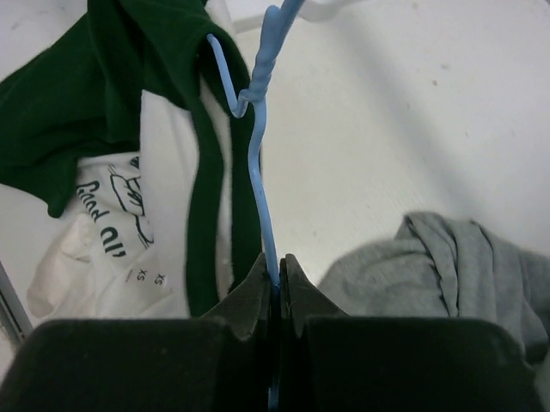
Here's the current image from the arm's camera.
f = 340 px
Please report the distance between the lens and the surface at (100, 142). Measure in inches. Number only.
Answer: 12
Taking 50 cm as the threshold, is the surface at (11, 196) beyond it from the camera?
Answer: nope
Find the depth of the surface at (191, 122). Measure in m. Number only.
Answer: 0.21
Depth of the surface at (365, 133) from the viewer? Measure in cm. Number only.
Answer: 37
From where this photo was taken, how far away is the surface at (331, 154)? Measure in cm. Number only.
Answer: 36
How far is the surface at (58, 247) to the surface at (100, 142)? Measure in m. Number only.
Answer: 0.11
